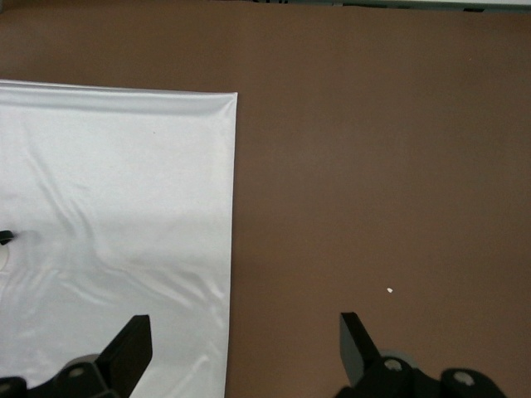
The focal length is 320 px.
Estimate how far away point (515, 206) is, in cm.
60.1
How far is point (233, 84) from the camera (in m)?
0.584
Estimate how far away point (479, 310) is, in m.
0.608
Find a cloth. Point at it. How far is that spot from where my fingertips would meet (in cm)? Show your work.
Where the fingertips would meet: pixel (246, 317), depth ~ 16.4 cm
Cloth: pixel (117, 174), depth ~ 58.6 cm
Ahead = object depth - fingertip depth = 58.6 - 16.4 = 42.2 cm
Right of the fingertips ~ -26.4 cm
Down from the fingertips ~ -10.7 cm
Distance = sqrt(ahead**2 + right**2 + down**2) = sqrt(42.2**2 + (-26.4)**2 + (-10.7)**2) = 50.9 cm
